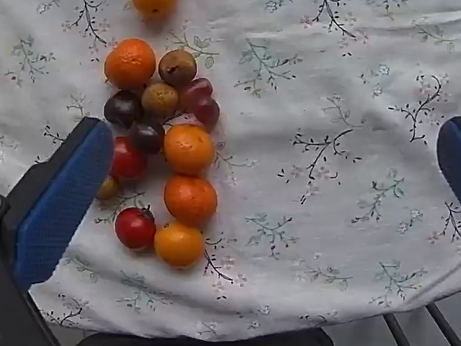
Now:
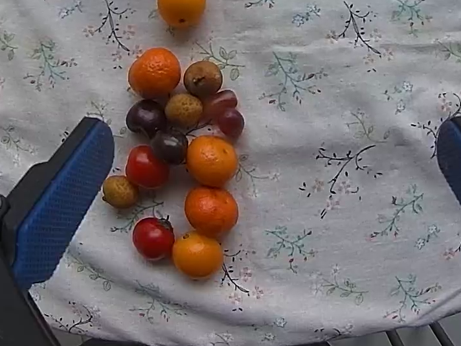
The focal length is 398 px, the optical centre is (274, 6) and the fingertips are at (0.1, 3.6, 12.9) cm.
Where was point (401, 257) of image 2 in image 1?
[383, 242]
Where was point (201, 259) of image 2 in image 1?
[182, 248]
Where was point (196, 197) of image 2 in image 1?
[174, 186]
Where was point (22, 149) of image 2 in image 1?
[7, 146]
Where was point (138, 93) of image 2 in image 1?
[114, 85]
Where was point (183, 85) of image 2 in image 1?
[158, 75]
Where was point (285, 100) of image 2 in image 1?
[260, 86]
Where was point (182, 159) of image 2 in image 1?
[159, 148]
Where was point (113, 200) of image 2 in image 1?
[98, 193]
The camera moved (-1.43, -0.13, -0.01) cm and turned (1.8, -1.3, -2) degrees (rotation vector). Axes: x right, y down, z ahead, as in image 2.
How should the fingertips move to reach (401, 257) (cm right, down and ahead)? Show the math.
Same point in image 1: (383, 242)
Lens distortion: too large to triangulate
Estimated depth: about 25.5 cm
Right of the camera: about 9.9 cm
Down from the camera: about 19.6 cm
From the fingertips = (right, down, depth) - fingertips = (9.9, 19.6, 25.5) - (0.1, 3.6, 12.9) = (9.8, 16.0, 12.6) cm
Between the fingers? no
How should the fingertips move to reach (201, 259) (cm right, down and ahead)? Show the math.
Same point in image 1: (182, 248)
Lens distortion: too large to triangulate
Estimated depth: about 22.8 cm
Right of the camera: about -4.9 cm
Down from the camera: about 17.2 cm
From the fingertips = (right, down, depth) - fingertips = (-4.9, 17.2, 22.8) - (0.1, 3.6, 12.9) = (-5.0, 13.6, 9.9) cm
Between the fingers? no
